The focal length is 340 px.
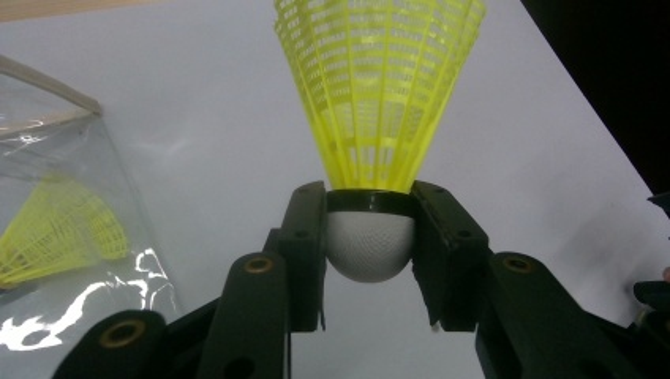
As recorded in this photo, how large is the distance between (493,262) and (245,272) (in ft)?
0.164

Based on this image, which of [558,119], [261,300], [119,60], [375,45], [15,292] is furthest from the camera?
[558,119]

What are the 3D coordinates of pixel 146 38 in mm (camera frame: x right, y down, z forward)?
(-163, -130, 293)

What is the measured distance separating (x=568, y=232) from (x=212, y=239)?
14.98 inches

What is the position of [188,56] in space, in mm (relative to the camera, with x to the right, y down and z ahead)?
(-130, -118, 301)

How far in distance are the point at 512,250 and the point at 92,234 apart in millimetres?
373

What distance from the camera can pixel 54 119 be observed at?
249 millimetres

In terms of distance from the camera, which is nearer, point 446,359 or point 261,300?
point 261,300

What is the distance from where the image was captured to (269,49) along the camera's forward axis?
0.330 m

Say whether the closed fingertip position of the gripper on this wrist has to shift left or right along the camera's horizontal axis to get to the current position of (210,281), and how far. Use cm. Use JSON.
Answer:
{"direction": "left", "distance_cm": 10.3}

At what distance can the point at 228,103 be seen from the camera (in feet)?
0.987

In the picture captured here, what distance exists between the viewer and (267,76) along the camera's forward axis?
32.2 cm

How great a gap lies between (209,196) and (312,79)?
20.7cm

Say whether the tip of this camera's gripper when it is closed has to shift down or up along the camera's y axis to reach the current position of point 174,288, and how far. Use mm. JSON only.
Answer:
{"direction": "down", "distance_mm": 64}

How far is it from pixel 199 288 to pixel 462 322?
0.220 metres

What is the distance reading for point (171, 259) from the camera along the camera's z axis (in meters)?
0.251

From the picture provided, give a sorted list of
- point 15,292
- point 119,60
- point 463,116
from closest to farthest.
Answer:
point 15,292 < point 119,60 < point 463,116

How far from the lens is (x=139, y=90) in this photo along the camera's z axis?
10.97 inches

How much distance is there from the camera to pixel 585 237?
0.394 meters

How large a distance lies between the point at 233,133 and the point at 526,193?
32.2 cm

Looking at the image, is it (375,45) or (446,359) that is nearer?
(375,45)

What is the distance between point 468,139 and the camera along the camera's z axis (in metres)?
0.381

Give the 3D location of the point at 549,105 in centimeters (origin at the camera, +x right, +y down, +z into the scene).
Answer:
(27.7, -11.0, 44.3)

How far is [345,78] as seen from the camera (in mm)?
88

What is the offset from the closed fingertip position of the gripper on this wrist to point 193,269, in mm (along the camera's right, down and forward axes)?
(-115, 52, 141)

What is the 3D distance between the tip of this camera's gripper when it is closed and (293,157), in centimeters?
20.2

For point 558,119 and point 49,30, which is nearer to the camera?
point 49,30
